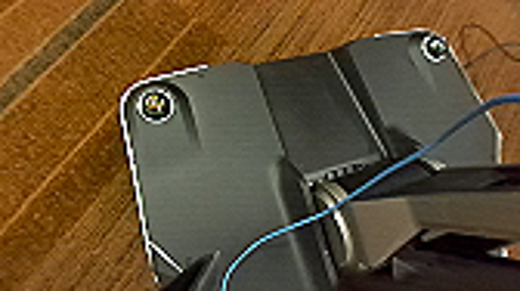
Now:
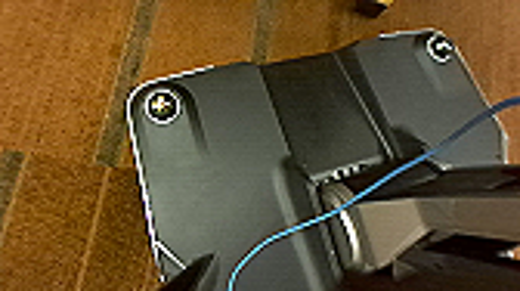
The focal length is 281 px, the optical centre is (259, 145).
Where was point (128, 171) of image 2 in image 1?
hidden
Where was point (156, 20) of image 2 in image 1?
out of view
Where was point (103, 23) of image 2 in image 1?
out of view
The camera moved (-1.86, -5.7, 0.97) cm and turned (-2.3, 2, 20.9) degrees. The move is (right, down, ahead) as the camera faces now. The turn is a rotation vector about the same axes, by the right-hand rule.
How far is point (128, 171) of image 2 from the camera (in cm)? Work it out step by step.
In image 1: hidden, so can't triangulate
Depth ≈ 66.4 cm
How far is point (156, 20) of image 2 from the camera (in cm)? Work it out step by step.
In image 1: out of view, so can't triangulate
Depth ≈ 74.9 cm
